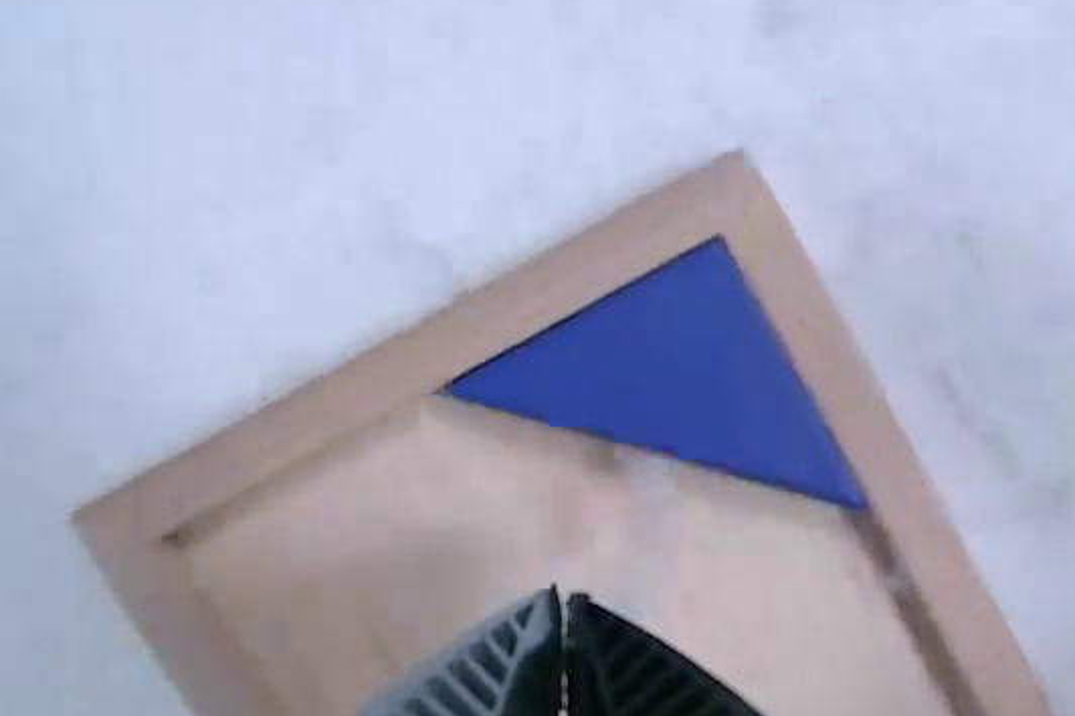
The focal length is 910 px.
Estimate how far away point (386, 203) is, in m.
0.140
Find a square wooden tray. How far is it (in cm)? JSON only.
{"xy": [896, 482], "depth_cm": 13.9}
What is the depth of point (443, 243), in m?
0.141
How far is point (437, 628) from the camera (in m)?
0.148
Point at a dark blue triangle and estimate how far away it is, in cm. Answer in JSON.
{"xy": [675, 369], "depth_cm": 13.6}
